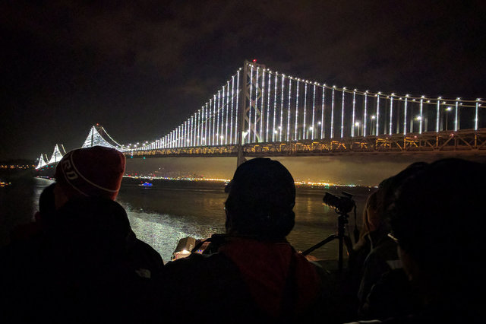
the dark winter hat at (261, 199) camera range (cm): 91
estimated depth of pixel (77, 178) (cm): 101
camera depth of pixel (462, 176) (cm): 61
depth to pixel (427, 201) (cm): 63
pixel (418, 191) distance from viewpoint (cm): 64
